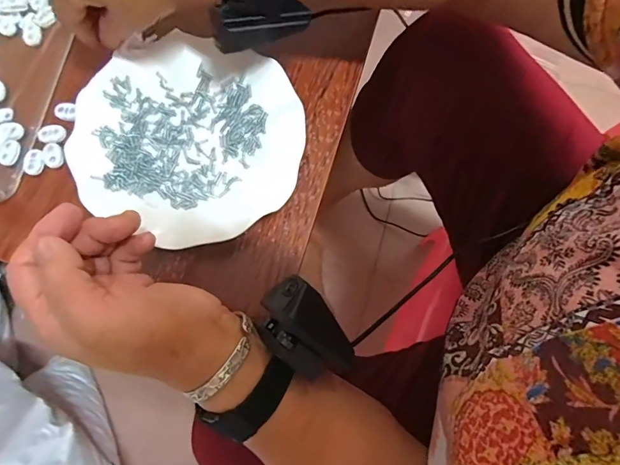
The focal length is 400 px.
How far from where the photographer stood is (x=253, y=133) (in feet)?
1.10

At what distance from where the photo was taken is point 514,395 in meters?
0.20

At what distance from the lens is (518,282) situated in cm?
24.8

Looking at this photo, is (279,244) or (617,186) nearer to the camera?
(617,186)

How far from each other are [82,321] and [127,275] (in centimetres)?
7.4

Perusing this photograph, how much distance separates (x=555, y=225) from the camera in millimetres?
238

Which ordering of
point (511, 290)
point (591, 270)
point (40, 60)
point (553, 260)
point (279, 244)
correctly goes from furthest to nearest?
point (40, 60)
point (279, 244)
point (511, 290)
point (553, 260)
point (591, 270)

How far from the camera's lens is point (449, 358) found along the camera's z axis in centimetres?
30.4

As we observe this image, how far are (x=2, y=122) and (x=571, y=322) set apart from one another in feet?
1.41

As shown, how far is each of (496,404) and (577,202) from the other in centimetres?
12.6

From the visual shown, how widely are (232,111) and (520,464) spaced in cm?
31.0

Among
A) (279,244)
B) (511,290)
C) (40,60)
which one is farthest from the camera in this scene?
(40,60)

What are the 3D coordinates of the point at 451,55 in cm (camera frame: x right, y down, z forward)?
(14.2, -17.8, 39.9)

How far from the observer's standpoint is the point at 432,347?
467 mm

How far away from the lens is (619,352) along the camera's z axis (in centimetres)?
18.4

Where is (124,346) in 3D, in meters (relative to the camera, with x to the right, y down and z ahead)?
(-0.086, 0.053, 0.185)

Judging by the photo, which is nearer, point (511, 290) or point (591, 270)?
point (591, 270)

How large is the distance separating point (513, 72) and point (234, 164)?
11.22 inches

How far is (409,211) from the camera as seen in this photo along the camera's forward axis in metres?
0.88

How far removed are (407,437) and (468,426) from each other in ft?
0.33

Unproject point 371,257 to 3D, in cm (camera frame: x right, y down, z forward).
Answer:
(13.6, 5.4, 88.1)

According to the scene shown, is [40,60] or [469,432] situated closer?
[469,432]

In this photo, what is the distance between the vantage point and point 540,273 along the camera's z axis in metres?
0.23
